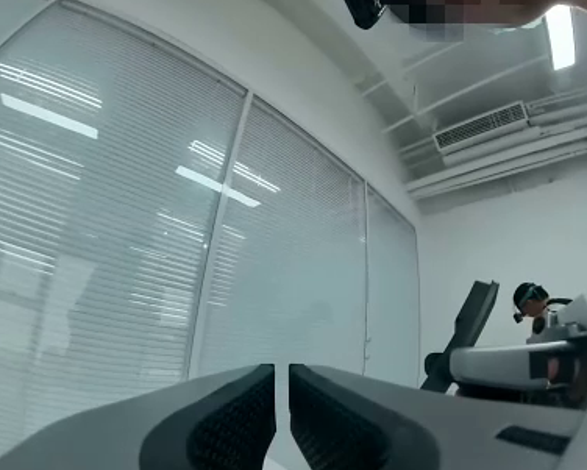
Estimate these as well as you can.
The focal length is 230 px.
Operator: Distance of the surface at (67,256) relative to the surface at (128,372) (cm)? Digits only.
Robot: 39.1
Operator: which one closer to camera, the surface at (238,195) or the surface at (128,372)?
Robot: surface at (128,372)
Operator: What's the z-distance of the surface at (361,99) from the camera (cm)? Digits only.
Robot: 213.6
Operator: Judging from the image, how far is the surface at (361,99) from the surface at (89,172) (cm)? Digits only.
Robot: 232.5
